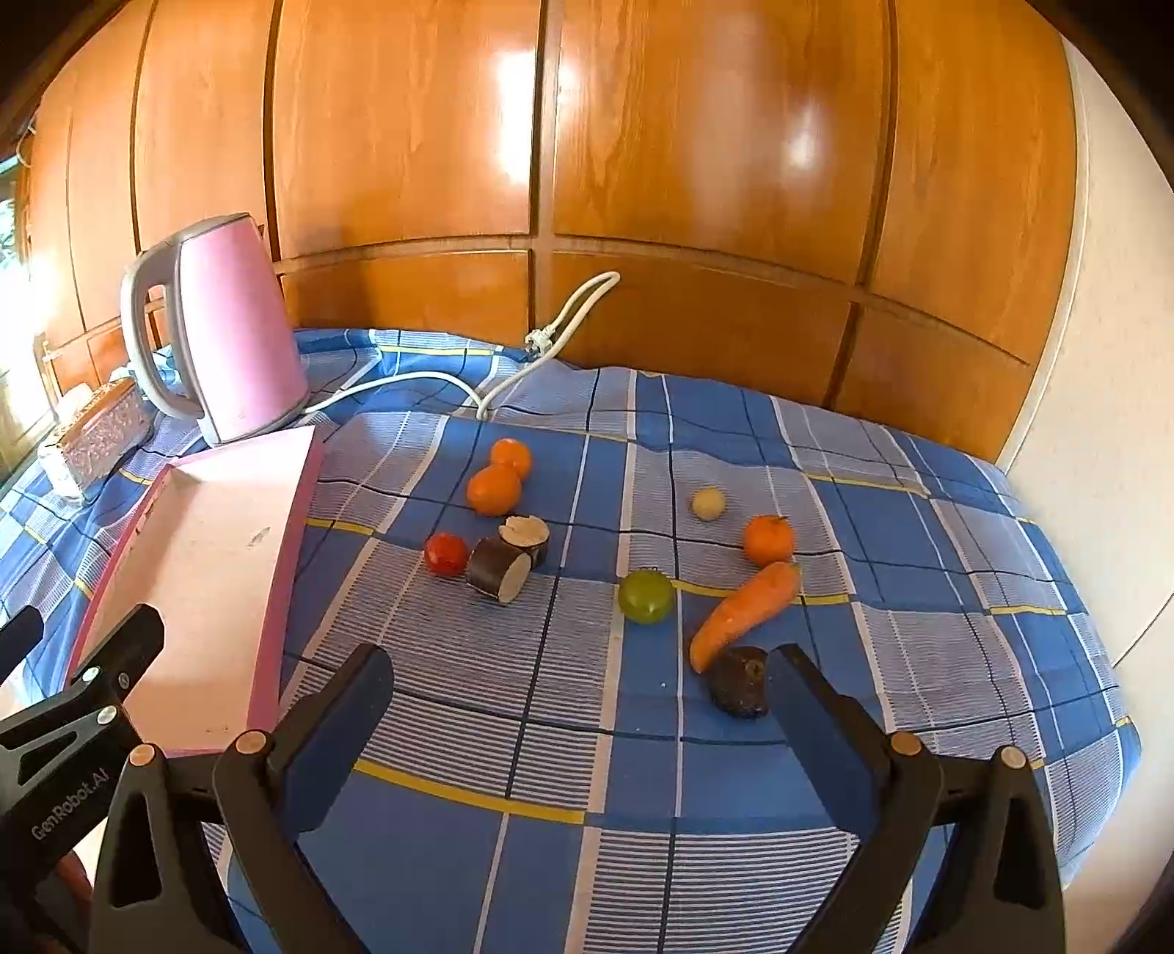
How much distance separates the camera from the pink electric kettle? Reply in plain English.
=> From the viewpoint of this photo, the pink electric kettle is 13.1 in away.
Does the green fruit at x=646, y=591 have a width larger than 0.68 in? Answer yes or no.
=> Yes
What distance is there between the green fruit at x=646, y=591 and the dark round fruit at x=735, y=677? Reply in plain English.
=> The distance of the green fruit at x=646, y=591 from the dark round fruit at x=735, y=677 is about 2.8 in.
